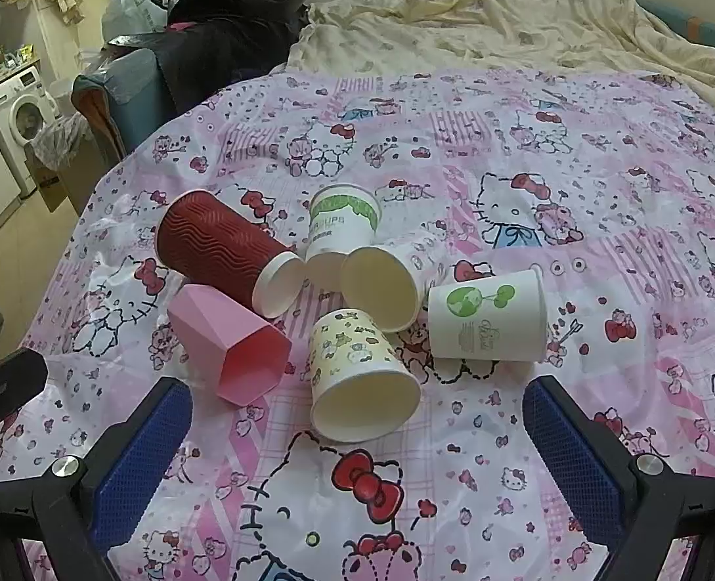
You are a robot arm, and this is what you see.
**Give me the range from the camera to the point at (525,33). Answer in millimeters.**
1000 mm

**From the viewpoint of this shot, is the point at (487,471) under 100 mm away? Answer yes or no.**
No

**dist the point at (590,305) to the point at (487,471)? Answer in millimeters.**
173 mm

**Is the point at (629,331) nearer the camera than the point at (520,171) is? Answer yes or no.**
Yes

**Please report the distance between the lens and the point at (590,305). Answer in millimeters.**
308 mm

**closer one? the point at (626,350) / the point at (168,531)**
The point at (168,531)

